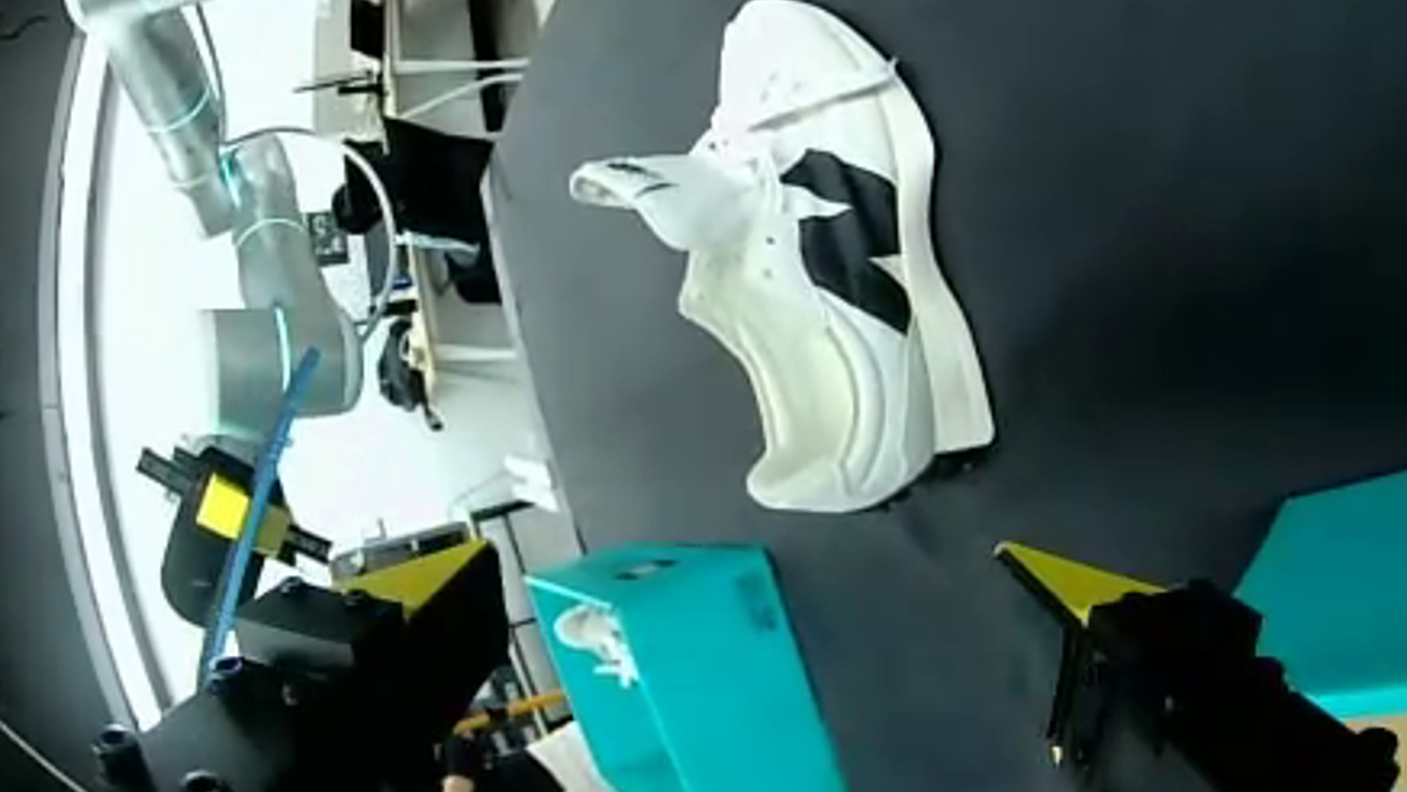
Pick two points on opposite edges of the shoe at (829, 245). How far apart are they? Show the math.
Physical span ~ 13.8 cm
Edge pixels: (695, 324), (928, 187)
Apparent span = sqrt((928 - 695)**2 + (324 - 187)**2) = 270 px
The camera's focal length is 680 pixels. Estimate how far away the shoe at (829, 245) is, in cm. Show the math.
Distance = focal length * physical span / apparent span = 680 * 13.8 / 270 = 34.8 cm
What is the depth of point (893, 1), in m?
0.343
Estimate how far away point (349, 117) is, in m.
2.956
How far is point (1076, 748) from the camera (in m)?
0.064
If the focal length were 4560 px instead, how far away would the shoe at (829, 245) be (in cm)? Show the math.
Distance = focal length * physical span / apparent span = 4560 * 13.8 / 270 = 233.1 cm
